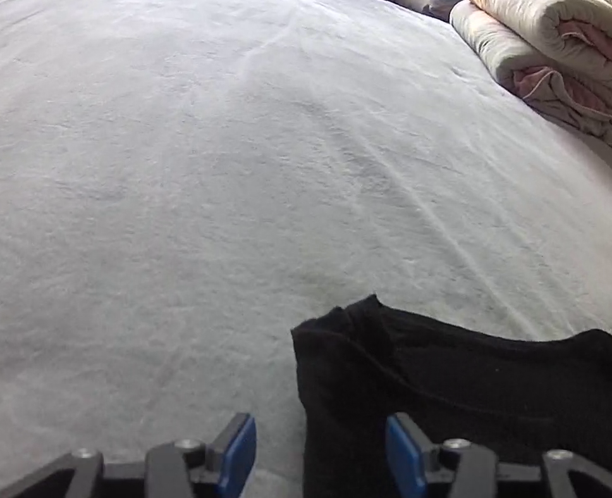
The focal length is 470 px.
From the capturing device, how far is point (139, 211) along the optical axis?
26.7cm

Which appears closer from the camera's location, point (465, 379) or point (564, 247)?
point (465, 379)

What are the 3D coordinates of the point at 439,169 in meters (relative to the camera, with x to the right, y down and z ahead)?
(0.126, -0.078, 0.437)

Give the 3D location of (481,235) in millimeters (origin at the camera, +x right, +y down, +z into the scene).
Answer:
(142, -14, 369)

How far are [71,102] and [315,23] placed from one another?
491mm

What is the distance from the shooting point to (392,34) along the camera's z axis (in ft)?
2.749

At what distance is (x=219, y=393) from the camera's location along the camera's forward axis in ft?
0.643

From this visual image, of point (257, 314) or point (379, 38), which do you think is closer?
point (257, 314)

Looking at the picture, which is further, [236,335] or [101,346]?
[236,335]

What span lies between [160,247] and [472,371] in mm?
185

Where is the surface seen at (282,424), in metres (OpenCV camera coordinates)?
(-0.011, 0.075, 0.194)

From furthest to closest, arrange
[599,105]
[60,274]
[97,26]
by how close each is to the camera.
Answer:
[599,105]
[97,26]
[60,274]

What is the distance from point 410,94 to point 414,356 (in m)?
0.432

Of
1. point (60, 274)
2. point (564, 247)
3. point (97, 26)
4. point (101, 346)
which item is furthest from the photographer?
point (97, 26)

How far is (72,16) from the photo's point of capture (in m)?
0.498

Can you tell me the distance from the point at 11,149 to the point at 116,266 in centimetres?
14.0

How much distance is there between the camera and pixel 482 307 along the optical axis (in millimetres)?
296

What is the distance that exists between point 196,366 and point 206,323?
0.026 meters

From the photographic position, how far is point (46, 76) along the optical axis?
36.4cm

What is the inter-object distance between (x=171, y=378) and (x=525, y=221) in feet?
1.177

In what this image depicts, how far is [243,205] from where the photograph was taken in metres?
0.300

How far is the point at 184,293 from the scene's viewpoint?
23.2 centimetres

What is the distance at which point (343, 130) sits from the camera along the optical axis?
1.402 feet
